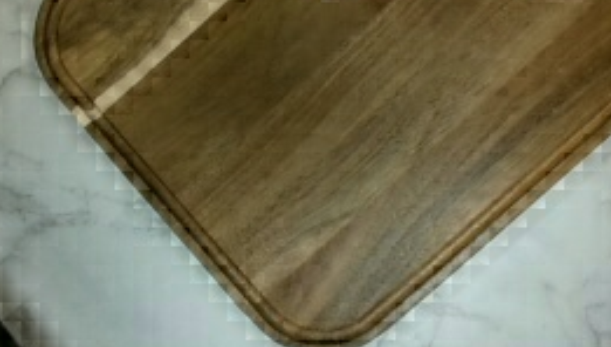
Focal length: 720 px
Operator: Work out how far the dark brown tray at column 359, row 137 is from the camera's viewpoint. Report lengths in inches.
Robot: The depth is 17.8 inches.
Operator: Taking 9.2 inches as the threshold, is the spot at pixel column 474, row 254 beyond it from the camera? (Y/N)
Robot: Y
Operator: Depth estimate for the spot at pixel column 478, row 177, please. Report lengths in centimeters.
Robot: It's about 44.5 centimeters away.
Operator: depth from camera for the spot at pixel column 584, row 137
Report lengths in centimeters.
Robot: It's roughly 44.5 centimeters from the lens.
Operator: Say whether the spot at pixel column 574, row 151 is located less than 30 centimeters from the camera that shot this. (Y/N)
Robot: N
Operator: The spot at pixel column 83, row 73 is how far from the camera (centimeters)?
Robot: Close to 47.4 centimeters.
